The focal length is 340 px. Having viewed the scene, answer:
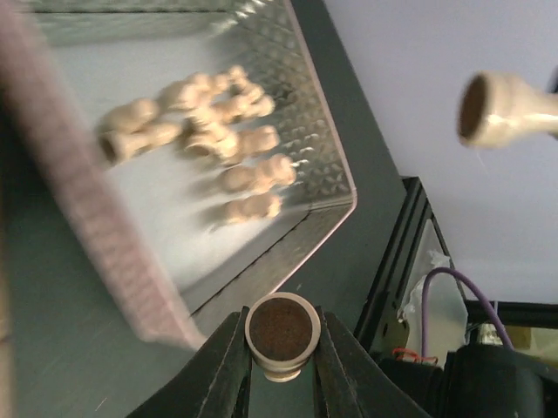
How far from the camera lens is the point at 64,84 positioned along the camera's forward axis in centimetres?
16.0

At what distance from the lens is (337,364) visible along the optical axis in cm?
6.3

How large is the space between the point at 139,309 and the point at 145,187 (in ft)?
0.214

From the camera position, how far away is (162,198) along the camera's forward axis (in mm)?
191

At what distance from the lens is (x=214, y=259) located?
0.214 meters

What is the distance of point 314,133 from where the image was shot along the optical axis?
264 mm

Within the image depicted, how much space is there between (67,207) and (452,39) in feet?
1.357

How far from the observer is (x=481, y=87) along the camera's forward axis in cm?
7.4

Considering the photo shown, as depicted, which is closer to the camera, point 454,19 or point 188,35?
point 188,35

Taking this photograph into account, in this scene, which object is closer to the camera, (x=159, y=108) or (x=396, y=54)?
(x=159, y=108)

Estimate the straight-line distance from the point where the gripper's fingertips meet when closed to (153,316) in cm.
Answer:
8.0

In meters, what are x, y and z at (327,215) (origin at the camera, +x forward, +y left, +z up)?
(0.268, -0.036, -0.003)

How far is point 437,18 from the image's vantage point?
0.374m

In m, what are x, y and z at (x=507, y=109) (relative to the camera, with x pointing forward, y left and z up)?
(0.068, -0.046, 0.021)

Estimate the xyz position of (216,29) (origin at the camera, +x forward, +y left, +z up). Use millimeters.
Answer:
(239, 45, 128)

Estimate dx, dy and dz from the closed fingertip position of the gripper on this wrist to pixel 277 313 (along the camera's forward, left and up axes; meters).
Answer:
(-0.011, 0.001, 0.008)

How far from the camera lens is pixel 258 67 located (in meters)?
0.266

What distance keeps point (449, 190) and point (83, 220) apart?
1.599 feet

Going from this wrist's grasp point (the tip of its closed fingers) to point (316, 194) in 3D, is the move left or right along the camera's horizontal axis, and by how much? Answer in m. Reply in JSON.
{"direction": "right", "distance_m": 0.030}

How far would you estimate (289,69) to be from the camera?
0.251 metres

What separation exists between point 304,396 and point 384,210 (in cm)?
23.6

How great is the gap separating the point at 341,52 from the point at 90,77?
11.52 inches

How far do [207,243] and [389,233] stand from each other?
274mm

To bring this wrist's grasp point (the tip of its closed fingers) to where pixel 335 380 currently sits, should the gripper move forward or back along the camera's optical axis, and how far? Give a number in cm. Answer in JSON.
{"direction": "back", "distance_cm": 3.6}

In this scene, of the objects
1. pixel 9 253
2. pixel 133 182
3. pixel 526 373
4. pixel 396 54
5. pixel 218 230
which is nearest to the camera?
pixel 9 253

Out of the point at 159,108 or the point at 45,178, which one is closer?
the point at 45,178

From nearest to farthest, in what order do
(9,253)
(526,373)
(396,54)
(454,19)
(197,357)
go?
(197,357) < (9,253) < (526,373) < (454,19) < (396,54)
